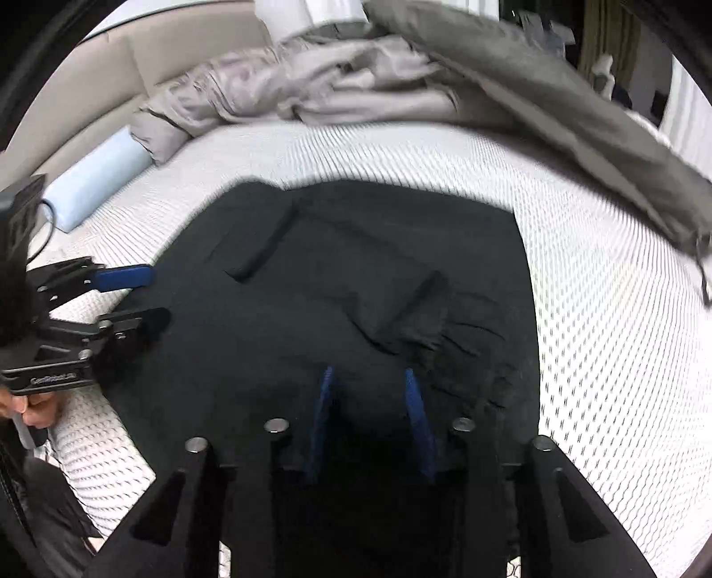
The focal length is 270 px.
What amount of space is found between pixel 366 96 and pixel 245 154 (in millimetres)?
265

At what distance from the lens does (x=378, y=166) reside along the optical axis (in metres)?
0.34

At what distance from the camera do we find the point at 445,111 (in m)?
0.42

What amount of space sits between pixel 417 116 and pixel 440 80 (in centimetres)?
9.3

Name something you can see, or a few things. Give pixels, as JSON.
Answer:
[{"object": "pants", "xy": [378, 267]}, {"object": "light blue roll", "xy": [94, 182]}, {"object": "beige headboard", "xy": [89, 89]}]

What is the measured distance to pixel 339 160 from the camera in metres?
0.36

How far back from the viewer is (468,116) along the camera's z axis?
1.348 ft

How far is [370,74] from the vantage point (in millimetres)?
399

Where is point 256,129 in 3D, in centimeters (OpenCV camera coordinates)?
(-25.5, -41.6, 52.6)

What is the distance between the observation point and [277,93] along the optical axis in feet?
1.52

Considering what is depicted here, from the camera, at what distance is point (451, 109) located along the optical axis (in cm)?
41.3

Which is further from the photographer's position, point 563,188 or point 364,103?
point 364,103

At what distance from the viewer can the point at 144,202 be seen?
39.5 cm

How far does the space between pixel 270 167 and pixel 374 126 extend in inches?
8.25

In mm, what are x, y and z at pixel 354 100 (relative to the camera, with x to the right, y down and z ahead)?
(-15, -400, 434)

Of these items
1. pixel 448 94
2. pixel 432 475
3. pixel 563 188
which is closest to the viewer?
pixel 432 475

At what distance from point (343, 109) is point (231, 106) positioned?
32.4 cm

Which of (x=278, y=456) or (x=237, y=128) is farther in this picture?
(x=237, y=128)
